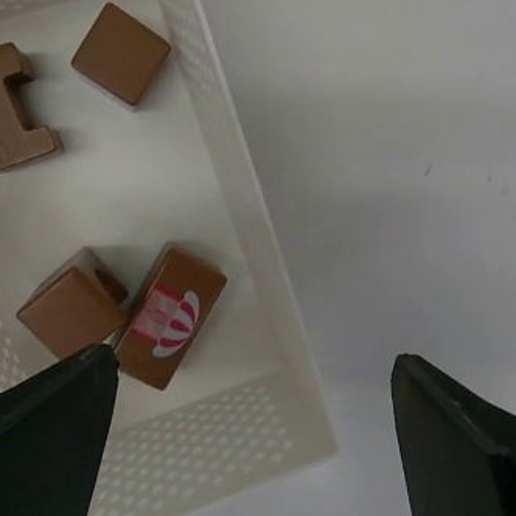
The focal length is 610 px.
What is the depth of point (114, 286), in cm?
27.6
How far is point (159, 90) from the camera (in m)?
0.282
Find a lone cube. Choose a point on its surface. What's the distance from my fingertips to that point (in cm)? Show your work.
Where the fingertips would meet: at (250, 361), depth: about 14.9 cm
Lone cube: at (122, 53), depth: about 24.7 cm
Forward = object depth - fingertip depth = 24.7 - 14.9 = 9.8 cm
Right of the fingertips: about -5.6 cm
Down from the fingertips: about -11.4 cm
Distance = sqrt(forward^2 + right^2 + down^2) = sqrt(9.8^2 + (-5.6)^2 + (-11.4)^2) = 16.0 cm
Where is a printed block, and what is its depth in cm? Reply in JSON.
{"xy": [170, 316], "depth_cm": 27.1}
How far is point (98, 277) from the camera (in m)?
0.265
